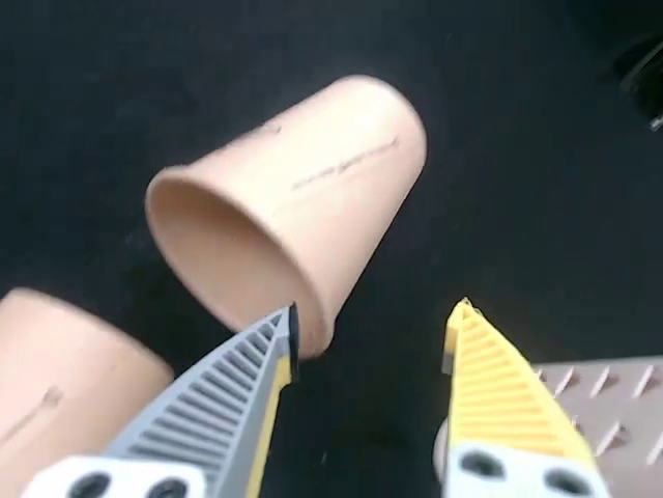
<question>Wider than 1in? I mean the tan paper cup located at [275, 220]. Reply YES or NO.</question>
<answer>YES</answer>
